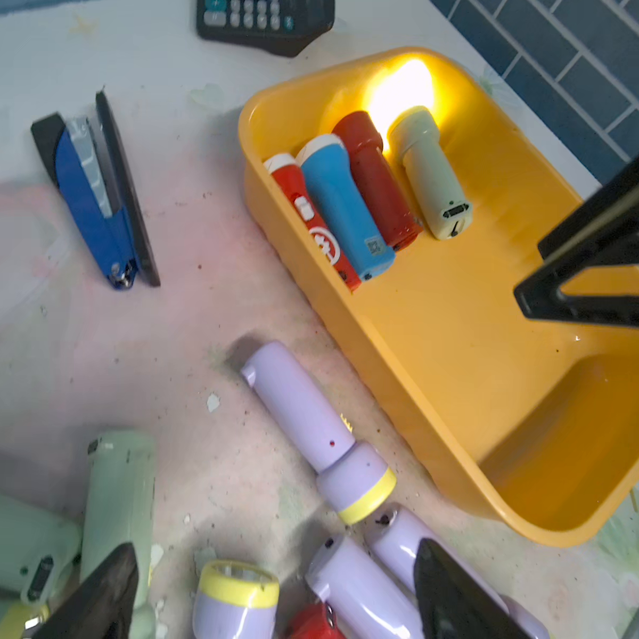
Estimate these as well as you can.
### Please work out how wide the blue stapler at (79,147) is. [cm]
4.8 cm.

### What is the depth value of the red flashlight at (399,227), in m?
0.294 m.

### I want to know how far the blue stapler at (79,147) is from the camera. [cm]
26.9 cm.

